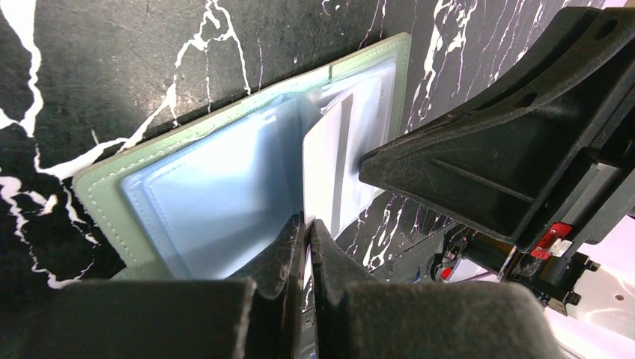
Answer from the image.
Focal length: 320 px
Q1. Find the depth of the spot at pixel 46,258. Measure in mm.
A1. 95 mm

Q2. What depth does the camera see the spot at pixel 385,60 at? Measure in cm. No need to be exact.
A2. 17 cm

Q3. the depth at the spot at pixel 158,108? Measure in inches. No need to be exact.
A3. 4 in

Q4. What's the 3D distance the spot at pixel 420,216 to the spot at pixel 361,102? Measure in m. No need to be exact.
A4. 0.19 m

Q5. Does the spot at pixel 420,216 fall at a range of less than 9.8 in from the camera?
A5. Nope

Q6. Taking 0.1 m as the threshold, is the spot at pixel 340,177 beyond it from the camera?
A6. Yep

